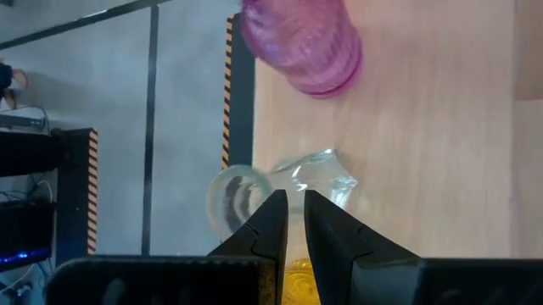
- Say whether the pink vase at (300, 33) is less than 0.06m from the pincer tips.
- no
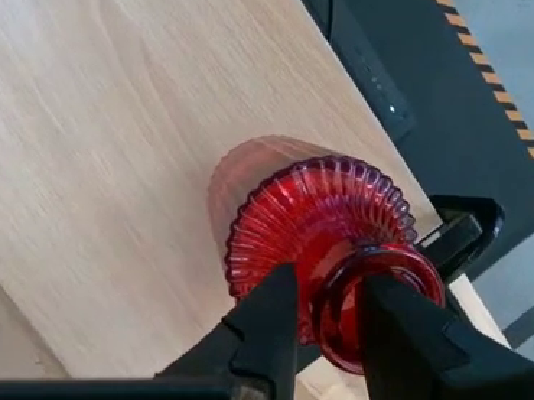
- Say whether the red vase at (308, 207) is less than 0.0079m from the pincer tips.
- no
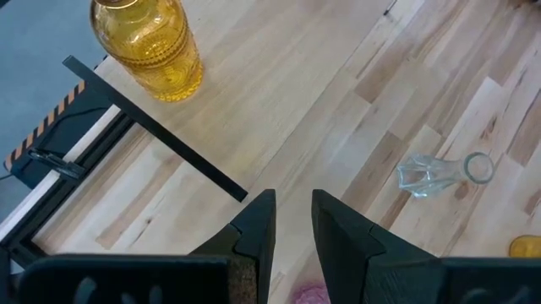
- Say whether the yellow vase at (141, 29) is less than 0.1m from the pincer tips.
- no
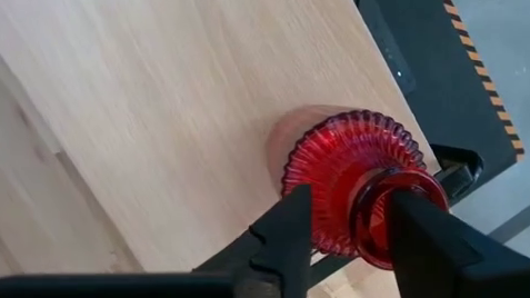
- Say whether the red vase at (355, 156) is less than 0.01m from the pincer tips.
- no
